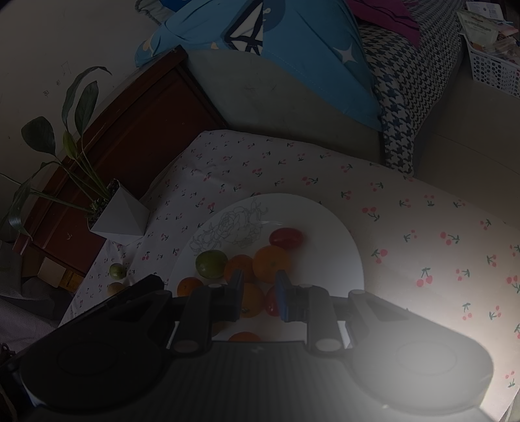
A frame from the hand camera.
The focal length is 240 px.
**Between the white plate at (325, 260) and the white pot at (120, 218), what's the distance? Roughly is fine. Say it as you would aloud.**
Thirty centimetres

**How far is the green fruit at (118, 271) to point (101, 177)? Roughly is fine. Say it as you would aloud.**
Seventeen centimetres

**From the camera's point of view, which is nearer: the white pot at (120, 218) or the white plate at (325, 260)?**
The white plate

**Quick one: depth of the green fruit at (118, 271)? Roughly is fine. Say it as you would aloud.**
Thirty-two centimetres

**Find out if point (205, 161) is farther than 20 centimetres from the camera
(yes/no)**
Yes

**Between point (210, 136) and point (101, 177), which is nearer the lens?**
Point (101, 177)

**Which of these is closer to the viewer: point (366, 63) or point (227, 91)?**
Point (366, 63)

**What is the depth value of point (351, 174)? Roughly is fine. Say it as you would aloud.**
Twenty-three centimetres

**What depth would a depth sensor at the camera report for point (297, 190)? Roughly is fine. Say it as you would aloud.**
Twenty-six centimetres

